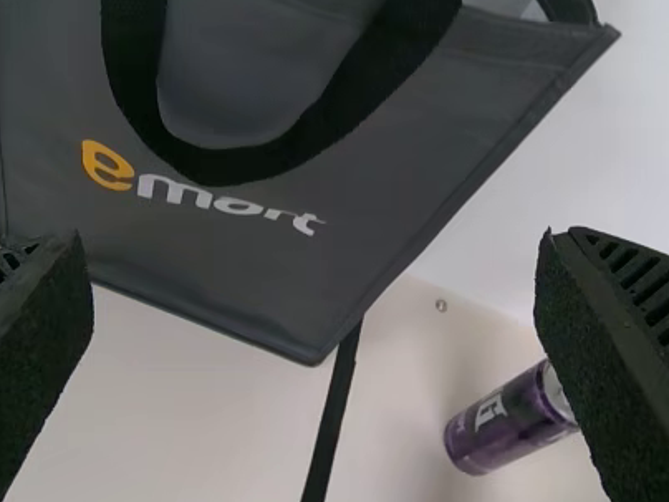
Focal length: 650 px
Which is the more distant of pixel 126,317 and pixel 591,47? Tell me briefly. Farther: pixel 126,317
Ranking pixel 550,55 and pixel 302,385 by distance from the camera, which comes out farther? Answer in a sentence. Pixel 302,385 is further away.
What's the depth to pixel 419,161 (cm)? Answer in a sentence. It's roughly 34.6 centimetres from the lens.
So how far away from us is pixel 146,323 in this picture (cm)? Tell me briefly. Roughly 55.6 centimetres from the viewpoint.
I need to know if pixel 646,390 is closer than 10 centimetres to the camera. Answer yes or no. Yes.
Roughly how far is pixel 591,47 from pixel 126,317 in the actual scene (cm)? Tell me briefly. ~42.4 centimetres
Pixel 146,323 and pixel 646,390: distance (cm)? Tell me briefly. Looks like 52.1 centimetres.
